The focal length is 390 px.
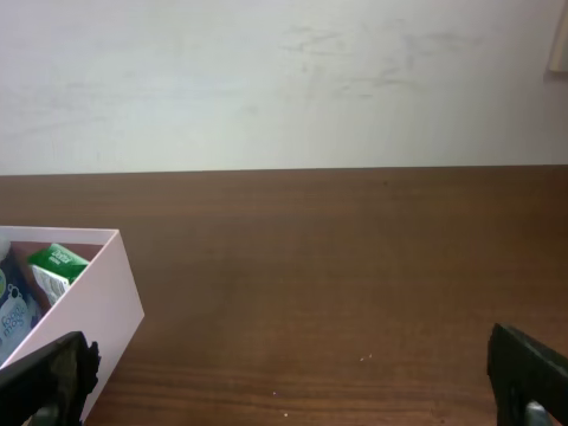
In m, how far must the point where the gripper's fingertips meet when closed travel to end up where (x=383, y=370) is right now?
0.23

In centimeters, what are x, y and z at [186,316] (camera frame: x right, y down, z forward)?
(-8.8, 9.4, 34.6)

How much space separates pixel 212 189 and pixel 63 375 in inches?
19.66

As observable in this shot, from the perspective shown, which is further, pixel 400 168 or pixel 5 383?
pixel 400 168

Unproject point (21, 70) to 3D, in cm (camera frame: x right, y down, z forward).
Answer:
(-39.8, -21.7, 56.8)

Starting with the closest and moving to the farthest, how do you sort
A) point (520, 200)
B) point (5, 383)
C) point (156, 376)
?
1. point (5, 383)
2. point (156, 376)
3. point (520, 200)

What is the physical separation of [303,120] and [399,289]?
320 mm

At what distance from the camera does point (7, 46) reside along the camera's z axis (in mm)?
553

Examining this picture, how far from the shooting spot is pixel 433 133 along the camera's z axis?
0.59 meters

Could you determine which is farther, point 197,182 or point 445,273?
point 197,182

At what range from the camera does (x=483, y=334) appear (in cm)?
31.8

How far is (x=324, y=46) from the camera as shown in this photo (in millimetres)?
538

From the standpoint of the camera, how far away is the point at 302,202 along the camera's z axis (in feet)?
1.73

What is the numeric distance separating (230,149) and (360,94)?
0.716 feet

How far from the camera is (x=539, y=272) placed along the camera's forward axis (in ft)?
1.26

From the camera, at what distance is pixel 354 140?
0.60 meters

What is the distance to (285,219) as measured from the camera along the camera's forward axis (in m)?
0.49

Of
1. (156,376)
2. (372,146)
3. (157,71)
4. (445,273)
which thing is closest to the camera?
(156,376)

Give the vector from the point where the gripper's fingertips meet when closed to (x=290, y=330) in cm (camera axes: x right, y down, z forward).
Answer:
(0.8, 6.6, 23.3)

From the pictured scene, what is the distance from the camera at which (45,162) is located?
25.22 inches

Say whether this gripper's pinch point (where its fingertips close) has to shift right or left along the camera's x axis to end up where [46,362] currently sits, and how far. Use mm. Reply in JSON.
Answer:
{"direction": "left", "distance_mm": 45}

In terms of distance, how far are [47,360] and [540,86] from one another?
66.2cm

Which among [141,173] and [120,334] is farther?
[141,173]

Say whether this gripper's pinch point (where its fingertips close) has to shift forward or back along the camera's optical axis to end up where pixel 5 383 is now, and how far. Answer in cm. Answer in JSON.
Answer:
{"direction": "back", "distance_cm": 2.9}

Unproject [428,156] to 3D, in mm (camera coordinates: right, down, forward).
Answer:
(229, -89, 610)

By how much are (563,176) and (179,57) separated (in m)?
0.59

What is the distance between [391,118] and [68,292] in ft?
1.63
